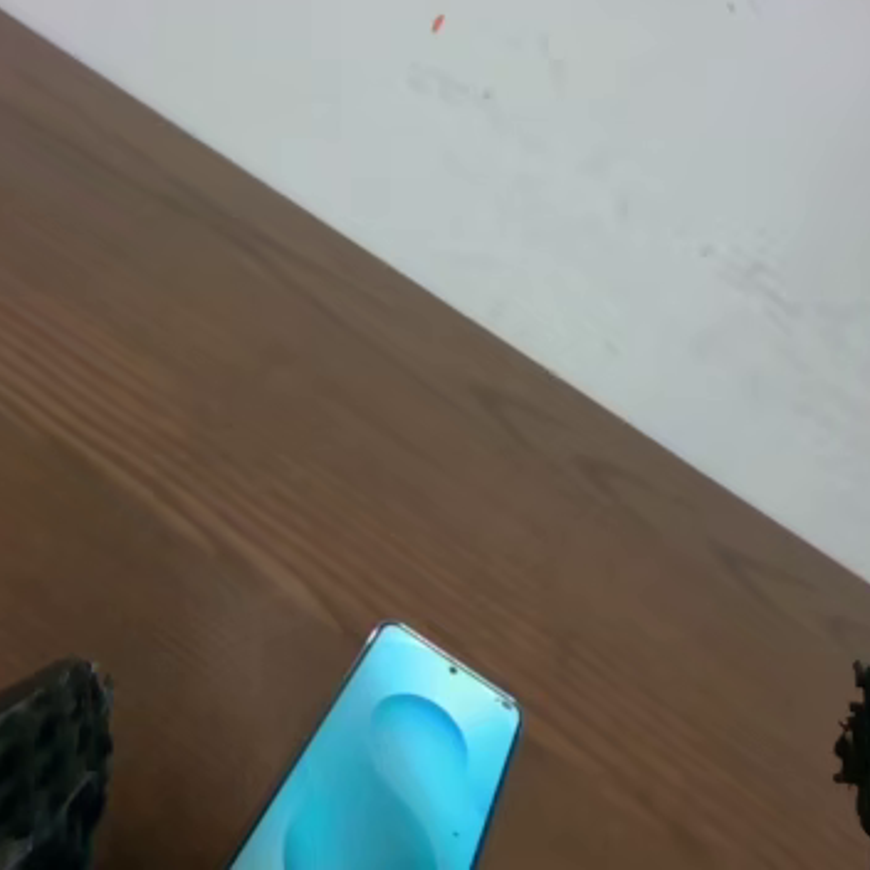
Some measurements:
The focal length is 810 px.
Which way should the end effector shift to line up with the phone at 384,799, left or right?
left

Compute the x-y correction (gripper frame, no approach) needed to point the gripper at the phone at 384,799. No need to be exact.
1 in left, then 6 in down

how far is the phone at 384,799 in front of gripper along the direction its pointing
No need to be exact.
4 in

